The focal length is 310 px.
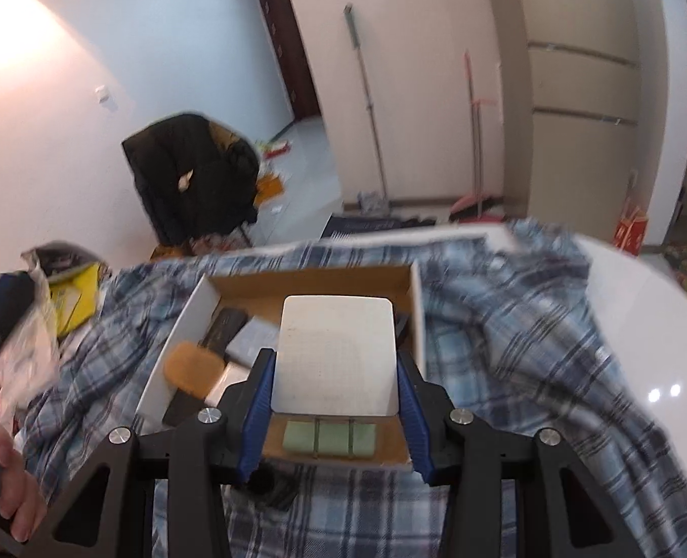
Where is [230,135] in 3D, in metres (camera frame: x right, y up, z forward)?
(-0.528, 0.681, 1.293)

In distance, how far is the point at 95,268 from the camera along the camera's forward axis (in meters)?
0.462

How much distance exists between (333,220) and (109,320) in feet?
4.971

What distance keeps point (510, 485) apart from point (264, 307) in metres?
0.298

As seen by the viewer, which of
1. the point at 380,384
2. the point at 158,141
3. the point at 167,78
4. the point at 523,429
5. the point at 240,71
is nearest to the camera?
the point at 380,384

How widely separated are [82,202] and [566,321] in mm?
2049

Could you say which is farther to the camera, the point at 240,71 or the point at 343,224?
the point at 240,71

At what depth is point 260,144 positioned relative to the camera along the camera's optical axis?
3.148m

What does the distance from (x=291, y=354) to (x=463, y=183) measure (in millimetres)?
1700

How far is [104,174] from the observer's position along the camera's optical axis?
1408mm

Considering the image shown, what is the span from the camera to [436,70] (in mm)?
1200

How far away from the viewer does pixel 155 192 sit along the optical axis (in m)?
1.276

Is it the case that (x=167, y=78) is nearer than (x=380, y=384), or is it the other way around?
(x=380, y=384)

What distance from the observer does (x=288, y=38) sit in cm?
317.4

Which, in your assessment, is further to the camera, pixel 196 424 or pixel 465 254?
pixel 465 254

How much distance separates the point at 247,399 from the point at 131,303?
412 mm

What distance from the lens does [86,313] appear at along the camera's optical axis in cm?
37.1

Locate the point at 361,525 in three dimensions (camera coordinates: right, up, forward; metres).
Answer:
(0.015, -0.173, 0.168)

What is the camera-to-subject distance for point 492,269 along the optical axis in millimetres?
299

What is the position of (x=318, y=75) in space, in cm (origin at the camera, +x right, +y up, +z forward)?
(-11.8, 103.7, 133.6)

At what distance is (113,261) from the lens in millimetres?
1536

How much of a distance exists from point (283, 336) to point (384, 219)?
1.639m

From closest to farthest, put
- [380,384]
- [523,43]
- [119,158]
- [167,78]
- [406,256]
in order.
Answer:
[380,384]
[406,256]
[523,43]
[119,158]
[167,78]
